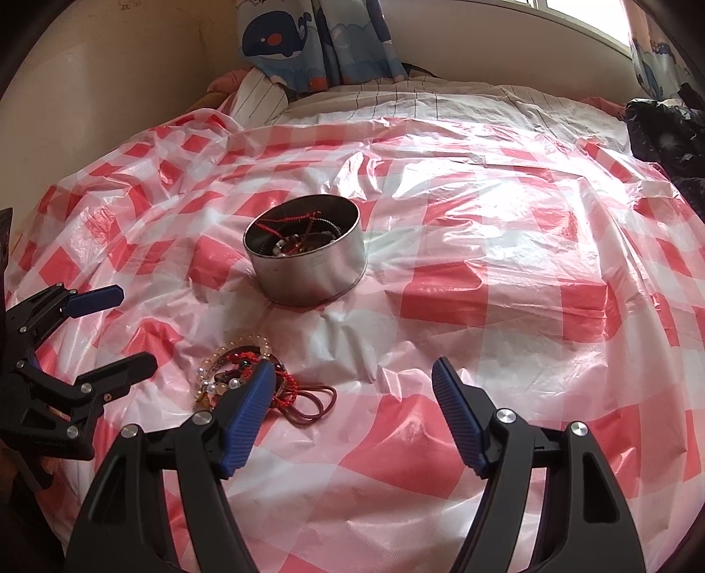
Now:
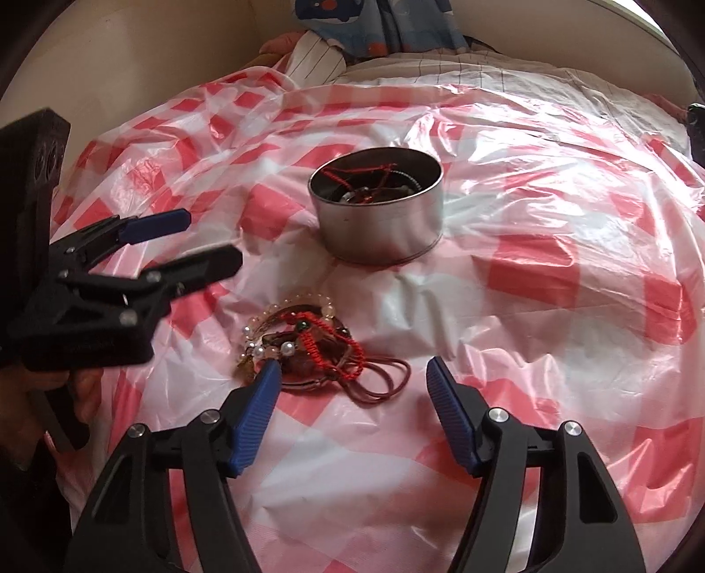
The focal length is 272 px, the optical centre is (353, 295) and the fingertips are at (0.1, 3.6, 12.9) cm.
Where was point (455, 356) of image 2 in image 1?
[375, 379]
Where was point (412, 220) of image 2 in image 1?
[333, 264]
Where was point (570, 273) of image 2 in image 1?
[478, 294]
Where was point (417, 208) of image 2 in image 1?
[336, 253]
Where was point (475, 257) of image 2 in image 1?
[389, 292]
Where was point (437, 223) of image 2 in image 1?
[359, 262]
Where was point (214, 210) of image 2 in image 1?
[166, 261]
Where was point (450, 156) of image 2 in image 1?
[376, 194]
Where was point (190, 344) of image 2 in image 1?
[155, 385]
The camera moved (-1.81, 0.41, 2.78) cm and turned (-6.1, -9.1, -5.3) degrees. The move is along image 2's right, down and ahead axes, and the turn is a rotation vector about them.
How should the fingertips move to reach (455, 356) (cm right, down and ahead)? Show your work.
Same point in image 1: (375, 379)
Lens distortion: too large to triangulate
Depth ≈ 12.7 cm
Right of the camera ≈ 5.1 cm
Down from the camera ≈ 3.1 cm
Offset = (right, down, depth) - fingertips = (5.1, 3.1, 12.7) - (0.1, 3.6, 12.9) = (5.0, -0.5, -0.2) cm
Between the fingers? no
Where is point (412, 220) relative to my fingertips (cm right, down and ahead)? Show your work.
Same point in image 1: (333, 264)
Lens distortion: too large to triangulate
Depth ≈ 15.8 cm
Right of the camera ≈ 3.6 cm
Down from the camera ≈ -4.6 cm
Offset = (right, down, depth) - fingertips = (3.6, -4.6, 15.8) - (0.1, 3.6, 12.9) = (3.5, -8.2, 2.9) cm
Between the fingers? no
